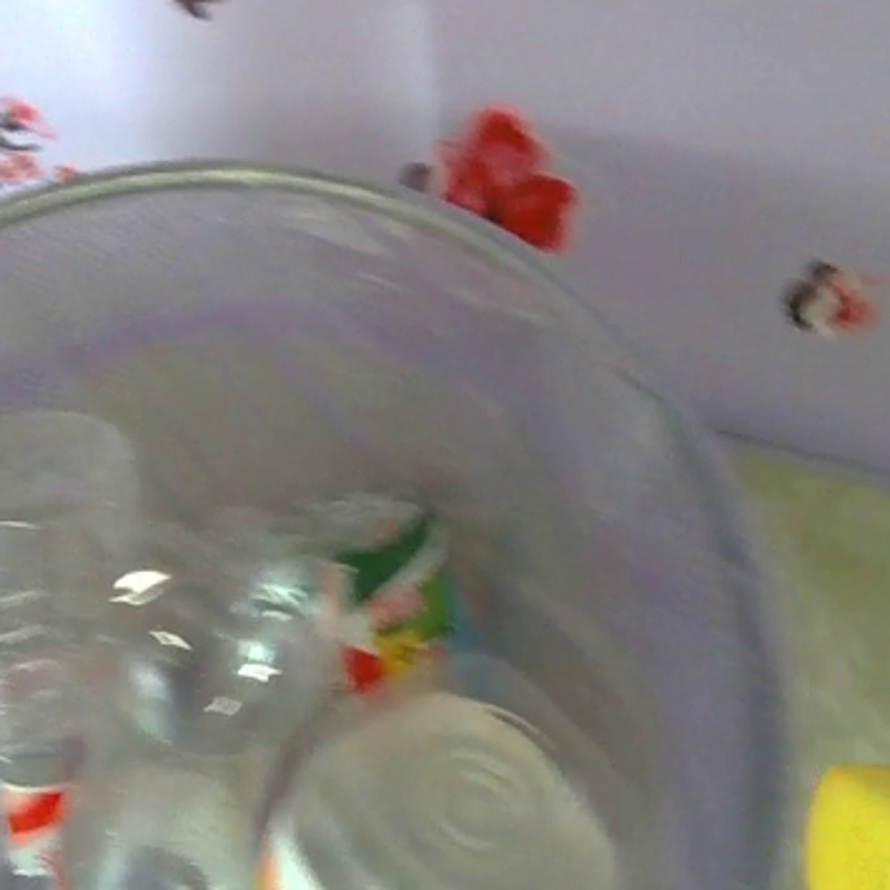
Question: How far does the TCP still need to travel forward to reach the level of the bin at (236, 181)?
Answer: ~19.1 centimetres

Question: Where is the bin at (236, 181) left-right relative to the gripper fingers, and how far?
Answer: Left 2.2 centimetres

